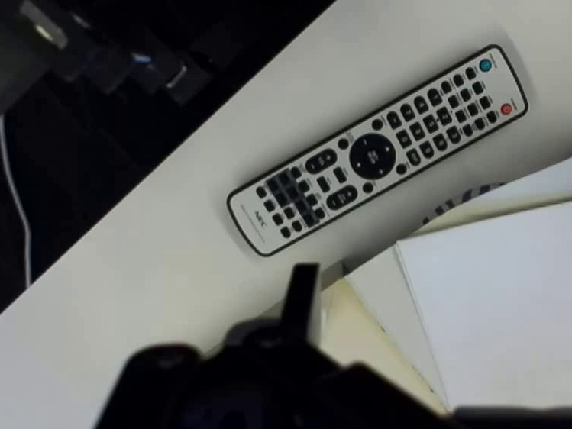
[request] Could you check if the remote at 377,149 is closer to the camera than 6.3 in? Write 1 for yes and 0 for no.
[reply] 0
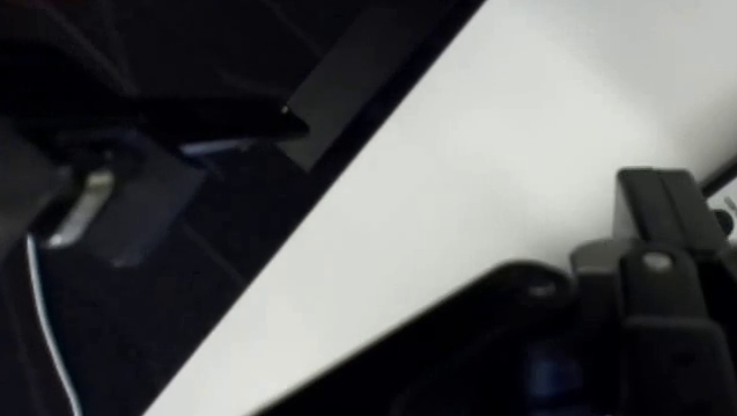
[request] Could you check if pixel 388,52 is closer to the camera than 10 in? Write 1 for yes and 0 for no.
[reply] 0
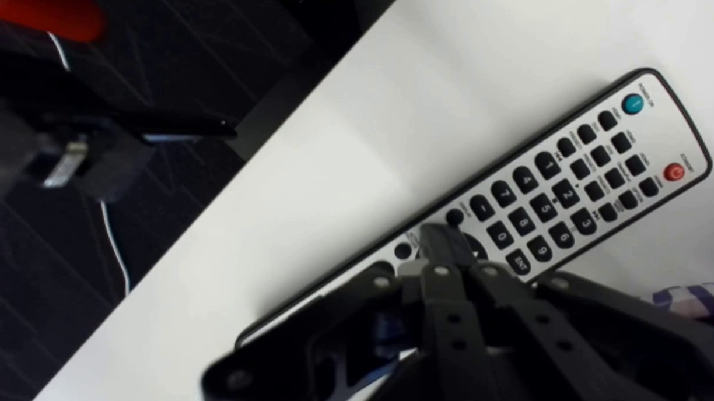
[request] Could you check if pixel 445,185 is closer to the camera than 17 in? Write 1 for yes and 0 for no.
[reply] 1
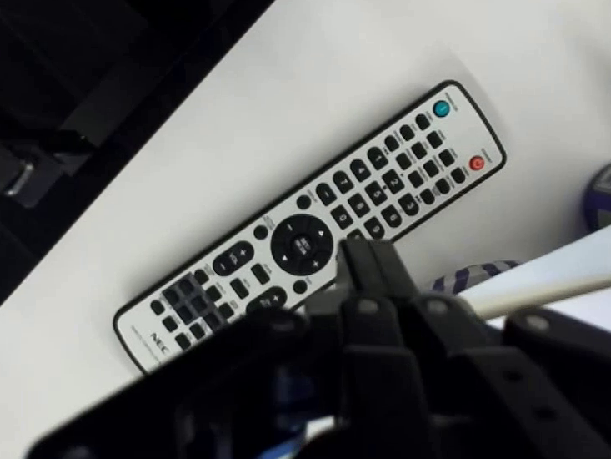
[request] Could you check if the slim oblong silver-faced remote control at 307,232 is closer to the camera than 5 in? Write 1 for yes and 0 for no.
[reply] 0
